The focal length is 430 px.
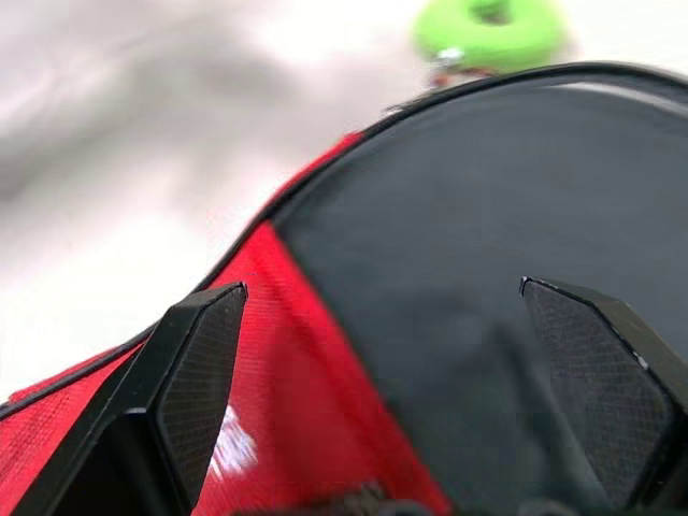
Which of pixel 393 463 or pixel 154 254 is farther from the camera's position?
pixel 154 254

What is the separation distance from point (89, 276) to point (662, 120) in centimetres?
23.6

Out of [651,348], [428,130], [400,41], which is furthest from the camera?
[400,41]

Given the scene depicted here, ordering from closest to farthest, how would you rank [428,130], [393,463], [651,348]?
1. [651,348]
2. [393,463]
3. [428,130]

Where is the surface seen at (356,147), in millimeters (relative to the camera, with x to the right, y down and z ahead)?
(7, -43, 164)

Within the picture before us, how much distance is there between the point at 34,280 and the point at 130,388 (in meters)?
0.157

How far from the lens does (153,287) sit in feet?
0.564

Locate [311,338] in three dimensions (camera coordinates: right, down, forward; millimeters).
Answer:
(-8, 23, 122)

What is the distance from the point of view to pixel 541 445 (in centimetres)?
10.5

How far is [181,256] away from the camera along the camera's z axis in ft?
0.590

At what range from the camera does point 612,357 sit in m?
0.072

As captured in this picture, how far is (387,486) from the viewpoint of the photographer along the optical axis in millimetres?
98

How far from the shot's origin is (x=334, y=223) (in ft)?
0.472

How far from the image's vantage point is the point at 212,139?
21.9 cm

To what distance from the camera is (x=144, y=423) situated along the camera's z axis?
0.059 m

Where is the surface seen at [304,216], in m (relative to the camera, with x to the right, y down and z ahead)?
(-0.012, -0.014, 0.148)

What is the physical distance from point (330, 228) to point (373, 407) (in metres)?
0.060

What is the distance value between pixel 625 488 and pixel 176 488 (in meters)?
0.072

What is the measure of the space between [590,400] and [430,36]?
0.216 metres

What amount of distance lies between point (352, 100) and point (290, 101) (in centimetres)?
3.3

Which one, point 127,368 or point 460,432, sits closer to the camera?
point 127,368

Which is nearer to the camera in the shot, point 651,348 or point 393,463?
point 651,348

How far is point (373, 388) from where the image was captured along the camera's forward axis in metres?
0.117
